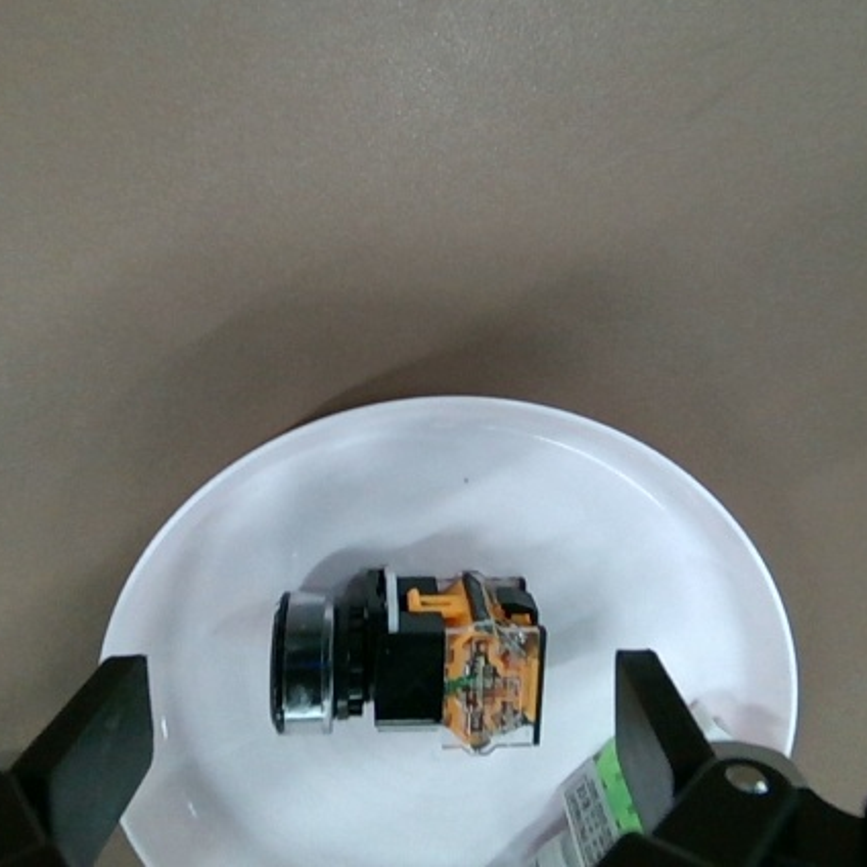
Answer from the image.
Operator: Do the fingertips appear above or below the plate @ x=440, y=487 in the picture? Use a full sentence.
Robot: In the picture, the fingertips are below the plate @ x=440, y=487.
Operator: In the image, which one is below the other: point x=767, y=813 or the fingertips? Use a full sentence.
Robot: Point x=767, y=813 appears below the fingertips in the image.
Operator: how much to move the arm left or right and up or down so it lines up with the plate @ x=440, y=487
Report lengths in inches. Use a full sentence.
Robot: In the wrist camera view, aligning the jaws with the plate takes a move of 0.5 inches right and 1.0 inches up.
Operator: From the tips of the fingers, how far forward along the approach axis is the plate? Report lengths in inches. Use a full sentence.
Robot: Moving straight along its axis, the tool tip reaches the level of the plate after 1.9 inches.
